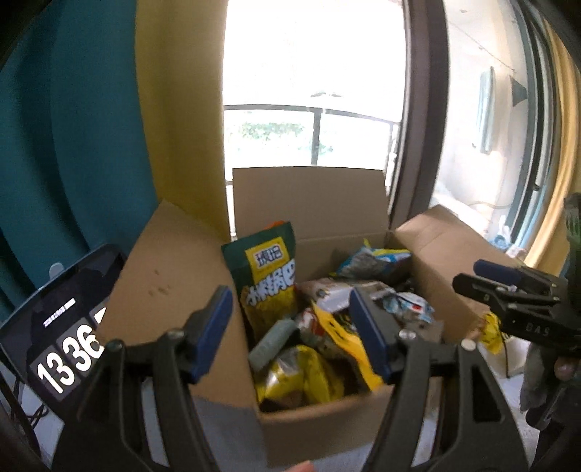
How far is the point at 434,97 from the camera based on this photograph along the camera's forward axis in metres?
0.27

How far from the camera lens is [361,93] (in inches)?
63.47

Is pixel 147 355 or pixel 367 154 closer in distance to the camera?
pixel 147 355

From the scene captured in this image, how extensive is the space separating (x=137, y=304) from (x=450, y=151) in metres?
2.44

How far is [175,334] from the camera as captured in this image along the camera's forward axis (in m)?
0.07

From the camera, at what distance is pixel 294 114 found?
5.158 feet

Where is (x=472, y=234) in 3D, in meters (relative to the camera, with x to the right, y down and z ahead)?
(0.297, -0.001, 0.272)

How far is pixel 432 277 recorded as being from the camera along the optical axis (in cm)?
27.4

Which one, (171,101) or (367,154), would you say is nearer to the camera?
(171,101)

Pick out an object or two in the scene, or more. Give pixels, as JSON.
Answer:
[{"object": "open cardboard box", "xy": [327, 425]}]

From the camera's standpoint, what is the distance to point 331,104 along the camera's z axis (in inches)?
63.43

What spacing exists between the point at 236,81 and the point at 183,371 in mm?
1770

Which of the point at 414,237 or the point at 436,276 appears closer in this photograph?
the point at 436,276

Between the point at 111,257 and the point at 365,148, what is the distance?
2.07 meters

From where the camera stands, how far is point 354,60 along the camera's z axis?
1.43m

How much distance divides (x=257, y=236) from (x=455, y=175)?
90.28 inches

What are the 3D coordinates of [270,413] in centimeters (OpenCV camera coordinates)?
(-1.3, 12.8, 12.1)

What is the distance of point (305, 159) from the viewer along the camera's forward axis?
5.856 feet
